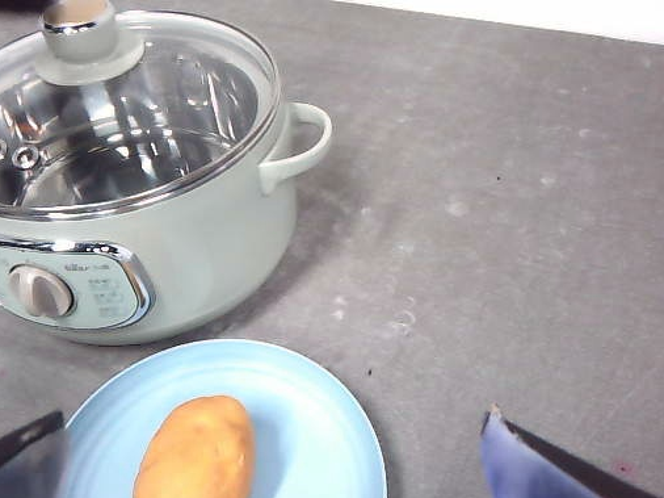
On the horizontal axis of the image, the potato is positioned relative to the gripper on the left.
Horizontal side of the fingertips where the plate located at [335, 448] appears: right
Gripper direction (vertical, image) to get closer to the potato: down.
